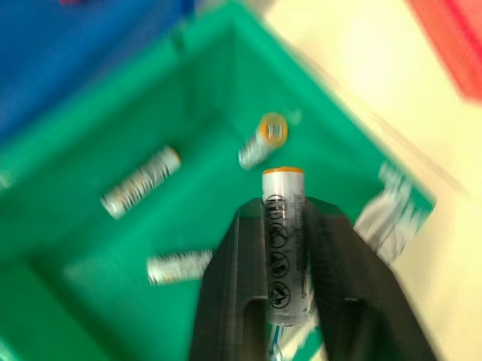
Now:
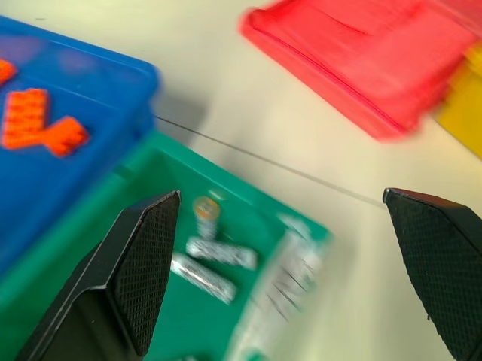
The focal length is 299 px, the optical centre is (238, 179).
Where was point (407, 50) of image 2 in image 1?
out of view
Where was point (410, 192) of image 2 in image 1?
on the gripper
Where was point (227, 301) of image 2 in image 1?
hidden
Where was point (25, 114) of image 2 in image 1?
out of view
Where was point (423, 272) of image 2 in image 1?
on the gripper
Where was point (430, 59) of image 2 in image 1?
out of view
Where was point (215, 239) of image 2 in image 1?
[255, 165]
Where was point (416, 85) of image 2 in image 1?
out of view
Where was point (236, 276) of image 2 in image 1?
hidden
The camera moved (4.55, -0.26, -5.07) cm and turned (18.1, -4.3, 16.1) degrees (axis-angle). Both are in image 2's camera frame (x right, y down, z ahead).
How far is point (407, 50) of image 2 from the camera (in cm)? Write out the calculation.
Match in image 1: out of view, so can't triangulate
Estimated depth: about 31.8 cm
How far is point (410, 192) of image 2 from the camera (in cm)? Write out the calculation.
Match in image 1: it moves with the camera, so can't triangulate
Estimated depth: about 9.1 cm
